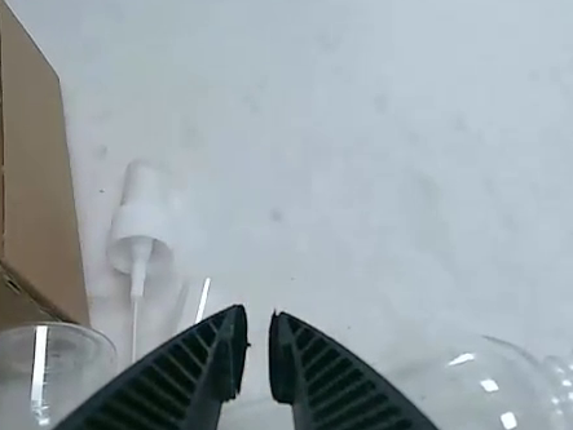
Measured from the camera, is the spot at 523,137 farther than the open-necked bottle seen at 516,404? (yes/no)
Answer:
Yes
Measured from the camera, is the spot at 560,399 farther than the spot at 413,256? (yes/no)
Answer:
No
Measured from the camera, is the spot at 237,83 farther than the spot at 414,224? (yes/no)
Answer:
Yes
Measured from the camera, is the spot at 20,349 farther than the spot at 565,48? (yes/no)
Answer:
No
